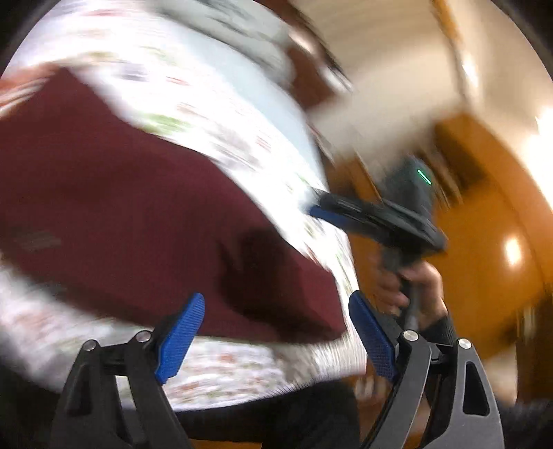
> From this vantage point, how far off is the spot at pixel (326, 130)?
That's 2.044 meters.
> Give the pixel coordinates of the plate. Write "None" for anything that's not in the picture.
None
> At which pixel can you see the maroon pants, and how far away, in metres? Write "None" for anything that's not in the picture.
(131, 207), 0.149 meters
